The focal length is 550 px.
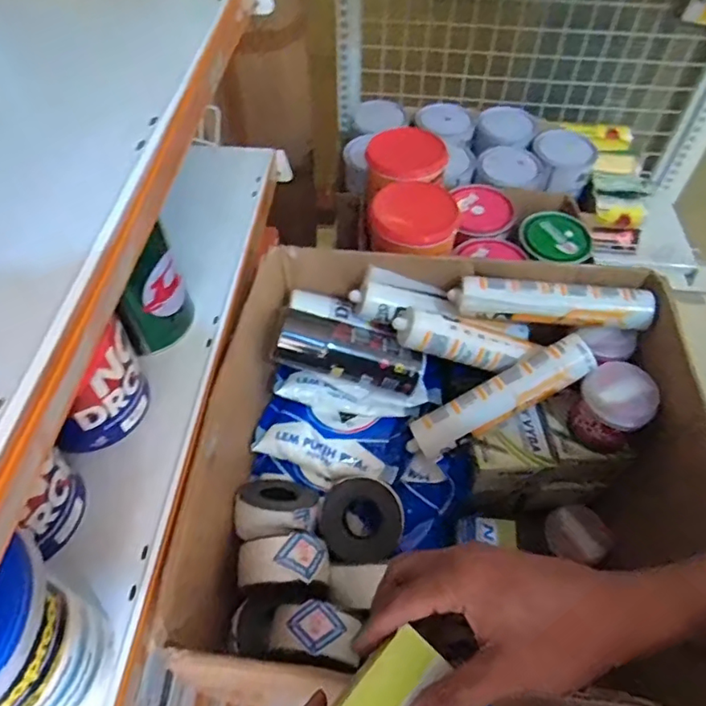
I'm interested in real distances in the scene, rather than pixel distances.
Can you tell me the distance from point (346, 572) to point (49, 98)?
2.307ft

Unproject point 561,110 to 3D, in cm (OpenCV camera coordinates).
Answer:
(61.3, -71.2, 161.5)

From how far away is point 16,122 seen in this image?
706 mm

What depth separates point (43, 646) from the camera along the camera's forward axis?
0.296 meters

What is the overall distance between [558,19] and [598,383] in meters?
1.260

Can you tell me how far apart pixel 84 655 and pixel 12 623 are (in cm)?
9.7

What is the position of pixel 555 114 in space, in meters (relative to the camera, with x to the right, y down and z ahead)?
(0.597, -0.704, 1.625)

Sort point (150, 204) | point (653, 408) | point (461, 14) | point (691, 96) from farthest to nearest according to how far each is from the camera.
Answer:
point (691, 96) → point (461, 14) → point (653, 408) → point (150, 204)

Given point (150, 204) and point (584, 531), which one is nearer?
point (150, 204)

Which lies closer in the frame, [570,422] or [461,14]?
[570,422]

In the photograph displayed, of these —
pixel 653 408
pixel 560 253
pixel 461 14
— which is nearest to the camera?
pixel 653 408

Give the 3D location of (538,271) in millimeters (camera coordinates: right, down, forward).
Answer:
(213, -94, 632)

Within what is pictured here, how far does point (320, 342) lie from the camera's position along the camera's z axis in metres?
0.606

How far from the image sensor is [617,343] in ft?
2.068

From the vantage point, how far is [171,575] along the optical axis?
42.9 cm

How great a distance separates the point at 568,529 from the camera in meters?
0.703

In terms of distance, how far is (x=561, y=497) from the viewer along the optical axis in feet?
2.264

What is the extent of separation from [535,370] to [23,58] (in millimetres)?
732

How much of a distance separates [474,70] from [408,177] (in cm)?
100.8

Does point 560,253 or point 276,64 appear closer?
point 560,253

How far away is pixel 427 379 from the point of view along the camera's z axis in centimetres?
67.4

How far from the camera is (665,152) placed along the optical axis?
1.705 m

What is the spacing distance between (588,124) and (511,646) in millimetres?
1709
